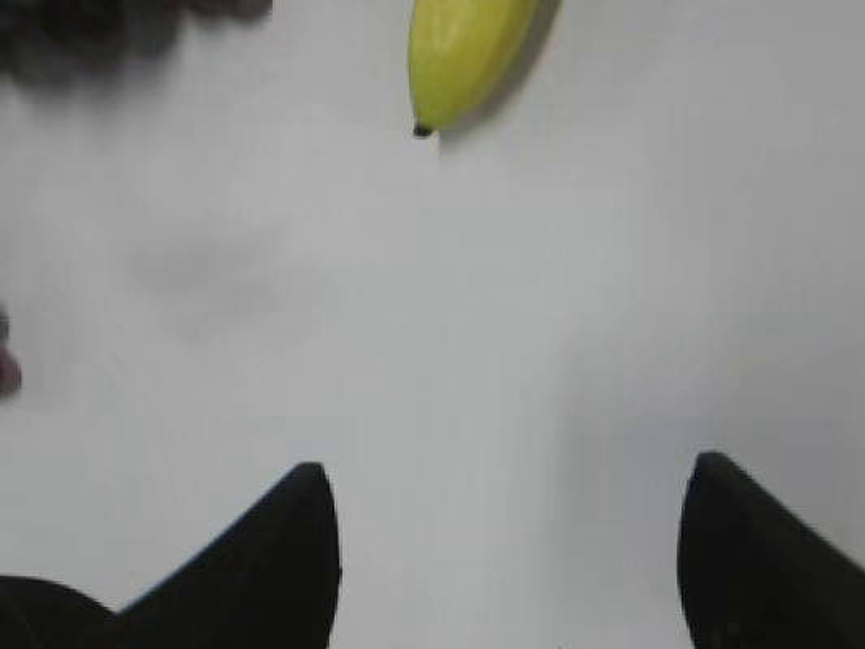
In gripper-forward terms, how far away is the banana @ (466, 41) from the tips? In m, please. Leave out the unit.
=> 0.145
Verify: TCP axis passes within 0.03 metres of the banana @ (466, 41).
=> No
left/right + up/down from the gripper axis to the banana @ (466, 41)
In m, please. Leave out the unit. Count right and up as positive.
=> (-0.011, 0.062)
